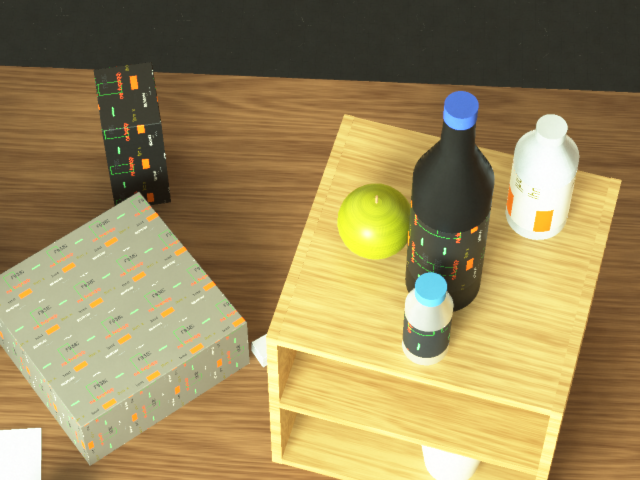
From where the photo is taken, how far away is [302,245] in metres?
1.94

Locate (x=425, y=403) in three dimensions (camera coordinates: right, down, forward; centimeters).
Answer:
(11.1, 17.2, 199.9)

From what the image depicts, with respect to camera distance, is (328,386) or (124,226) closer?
(328,386)

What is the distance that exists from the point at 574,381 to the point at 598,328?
77mm

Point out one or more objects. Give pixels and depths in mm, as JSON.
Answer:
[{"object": "bottle", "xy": [451, 205], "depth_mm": 1737}]

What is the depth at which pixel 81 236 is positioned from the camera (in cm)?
217.0

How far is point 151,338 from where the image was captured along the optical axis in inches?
82.66

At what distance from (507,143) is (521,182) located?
1.596ft

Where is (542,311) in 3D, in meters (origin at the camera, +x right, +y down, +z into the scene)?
(0.222, 0.071, 1.899)

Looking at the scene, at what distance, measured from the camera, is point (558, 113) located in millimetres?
2380

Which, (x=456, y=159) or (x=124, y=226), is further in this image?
(x=124, y=226)

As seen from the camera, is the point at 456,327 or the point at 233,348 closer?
the point at 456,327

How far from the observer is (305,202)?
2310mm

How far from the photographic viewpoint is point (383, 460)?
2.12 m

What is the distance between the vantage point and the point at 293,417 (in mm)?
2126

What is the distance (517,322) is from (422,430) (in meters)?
0.17

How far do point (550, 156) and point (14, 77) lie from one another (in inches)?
33.25

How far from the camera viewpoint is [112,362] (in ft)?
6.84
